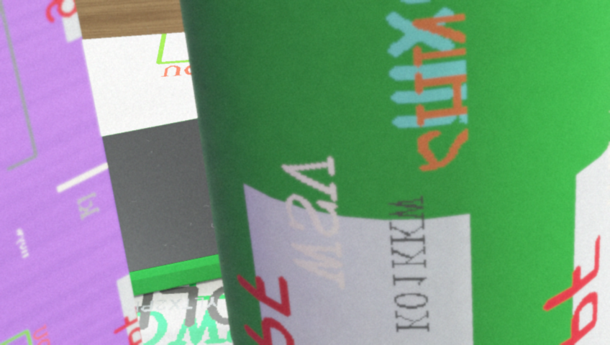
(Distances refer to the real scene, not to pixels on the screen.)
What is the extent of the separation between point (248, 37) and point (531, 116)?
0.051 m

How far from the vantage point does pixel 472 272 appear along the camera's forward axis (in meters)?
0.261

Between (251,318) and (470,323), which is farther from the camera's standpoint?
(251,318)

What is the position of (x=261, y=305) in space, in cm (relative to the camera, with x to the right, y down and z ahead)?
(-0.9, 2.7, 28.4)

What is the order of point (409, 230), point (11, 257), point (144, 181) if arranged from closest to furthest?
1. point (11, 257)
2. point (409, 230)
3. point (144, 181)

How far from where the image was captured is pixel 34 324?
237mm

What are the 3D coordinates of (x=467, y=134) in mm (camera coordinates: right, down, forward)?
(28, -7, 244)

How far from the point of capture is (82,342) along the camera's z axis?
24.6 centimetres

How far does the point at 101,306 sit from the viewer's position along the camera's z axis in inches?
9.67

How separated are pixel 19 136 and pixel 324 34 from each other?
53 millimetres

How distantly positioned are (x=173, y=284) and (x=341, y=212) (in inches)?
5.81

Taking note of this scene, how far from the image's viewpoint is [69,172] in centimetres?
22.9

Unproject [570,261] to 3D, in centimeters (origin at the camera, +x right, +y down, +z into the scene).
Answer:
(5.1, 1.7, 27.1)

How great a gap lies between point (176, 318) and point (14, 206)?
0.165 m

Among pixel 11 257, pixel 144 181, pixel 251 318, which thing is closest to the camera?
pixel 11 257

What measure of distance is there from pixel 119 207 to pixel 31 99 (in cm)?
20.1

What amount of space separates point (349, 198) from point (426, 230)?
1.5 centimetres

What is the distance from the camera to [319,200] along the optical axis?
256 mm

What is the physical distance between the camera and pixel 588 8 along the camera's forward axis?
0.243 meters

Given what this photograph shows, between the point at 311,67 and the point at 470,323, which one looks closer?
the point at 311,67

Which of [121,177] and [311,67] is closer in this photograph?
[311,67]

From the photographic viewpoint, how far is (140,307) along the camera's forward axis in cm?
39.1

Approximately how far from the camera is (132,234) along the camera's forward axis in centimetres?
40.6
